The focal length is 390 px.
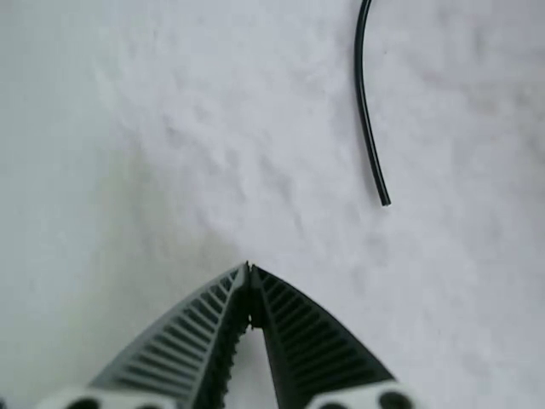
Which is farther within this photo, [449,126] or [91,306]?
[91,306]

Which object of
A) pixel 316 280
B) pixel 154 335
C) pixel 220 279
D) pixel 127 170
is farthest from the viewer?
pixel 127 170

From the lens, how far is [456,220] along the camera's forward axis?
0.125 meters

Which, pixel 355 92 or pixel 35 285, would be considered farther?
pixel 35 285

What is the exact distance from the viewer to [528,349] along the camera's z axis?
0.120 m

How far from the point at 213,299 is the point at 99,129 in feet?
0.333

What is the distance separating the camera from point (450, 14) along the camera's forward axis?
4.89 inches

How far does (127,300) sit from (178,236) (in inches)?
1.45

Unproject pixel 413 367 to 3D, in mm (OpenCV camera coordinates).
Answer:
(50, 56, 130)

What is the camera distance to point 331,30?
137 mm

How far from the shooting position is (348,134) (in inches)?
5.35

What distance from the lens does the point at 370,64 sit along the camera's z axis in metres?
0.132

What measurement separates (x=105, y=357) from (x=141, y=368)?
9.8 cm

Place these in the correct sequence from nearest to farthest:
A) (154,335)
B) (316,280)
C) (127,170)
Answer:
1. (154,335)
2. (316,280)
3. (127,170)

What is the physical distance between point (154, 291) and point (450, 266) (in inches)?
4.41

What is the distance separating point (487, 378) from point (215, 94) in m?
0.136

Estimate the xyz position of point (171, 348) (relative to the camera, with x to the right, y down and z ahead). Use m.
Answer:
(-0.022, 0.035, 0.091)

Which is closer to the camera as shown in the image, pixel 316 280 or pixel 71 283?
pixel 316 280

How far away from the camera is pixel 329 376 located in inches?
3.30

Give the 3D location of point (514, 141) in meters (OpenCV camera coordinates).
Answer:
(0.077, -0.018, 0.120)

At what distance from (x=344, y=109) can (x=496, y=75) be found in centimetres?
4.7

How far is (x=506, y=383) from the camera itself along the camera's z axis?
122mm

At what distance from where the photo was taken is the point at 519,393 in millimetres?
121
